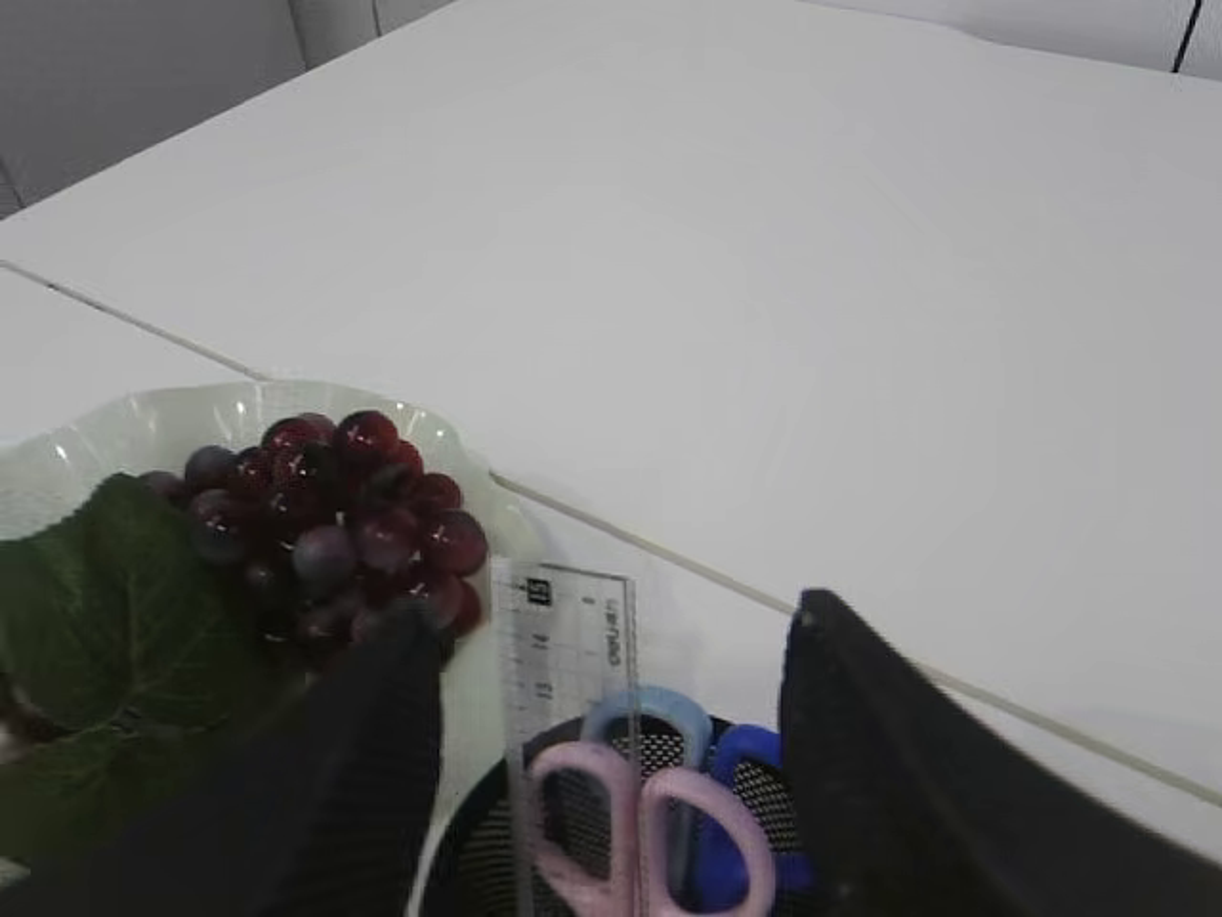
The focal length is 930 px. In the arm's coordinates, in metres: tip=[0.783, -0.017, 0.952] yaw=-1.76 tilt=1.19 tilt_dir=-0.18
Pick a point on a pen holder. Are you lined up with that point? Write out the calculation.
Pen holder: at (487, 849)
Spot straight below the gripper: (611, 840)
Gap right in the image ≈ -0.024 m
Gap up in the image ≈ 0.003 m
Image right, in the arm's axes = (cos(yaw), sin(yaw)) = (cos(-1.76), sin(-1.76)) = (-0.188, -0.982)
Image up, in the arm's axes = (-sin(yaw), cos(yaw)) = (0.982, -0.188)
Move = gap right × image right + gap up × image up = -0.024 × (-0.188, -0.982) + 0.003 × (0.982, -0.188) = (0.007, 0.023) m
New position = tip + move = (0.783, -0.017) + (0.007, 0.023) = (0.790, 0.006) m
Distance to move = √(0.007² + 0.023²) = 0.024 m
Lined up (within 0.02 m)? 0.024 ≥ 0.02, so no
